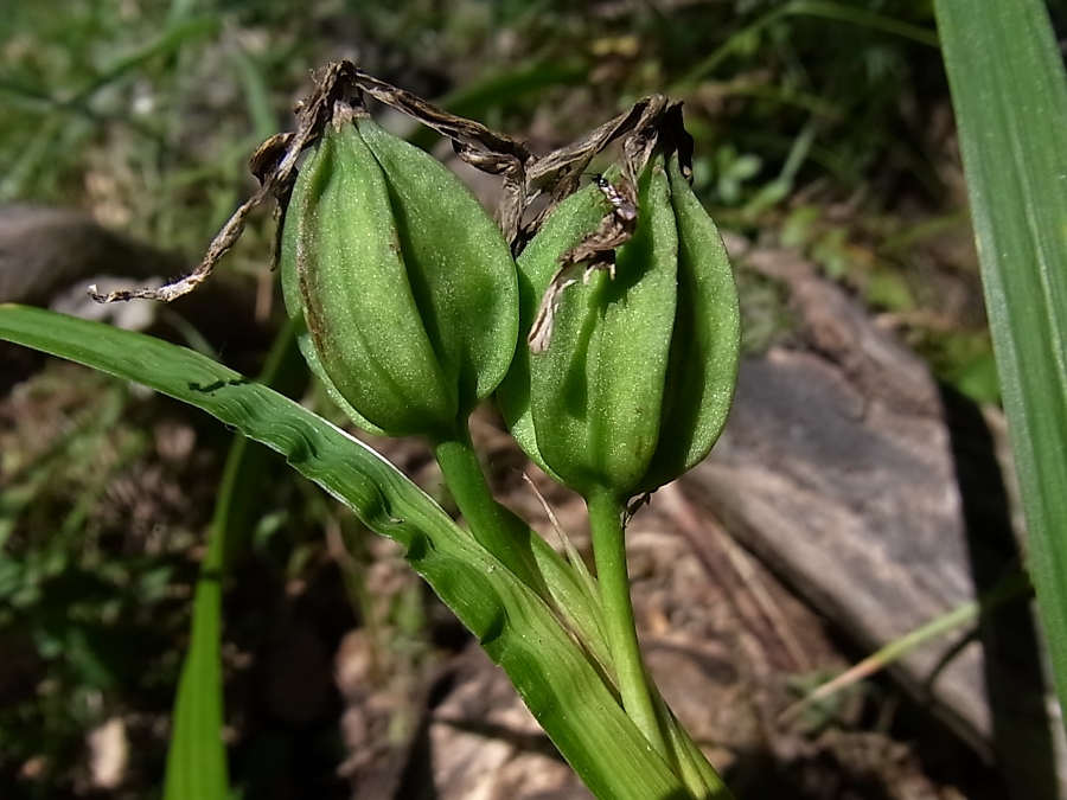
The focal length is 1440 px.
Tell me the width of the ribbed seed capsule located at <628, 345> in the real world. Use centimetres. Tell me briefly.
The ribbed seed capsule located at <628, 345>: about 1.6 cm.
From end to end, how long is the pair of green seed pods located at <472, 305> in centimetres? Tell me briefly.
around 3.5 cm
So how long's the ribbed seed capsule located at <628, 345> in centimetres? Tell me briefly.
I'd put the ribbed seed capsule located at <628, 345> at 2.5 cm.
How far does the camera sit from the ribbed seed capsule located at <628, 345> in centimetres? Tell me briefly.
The depth is 10.3 cm.
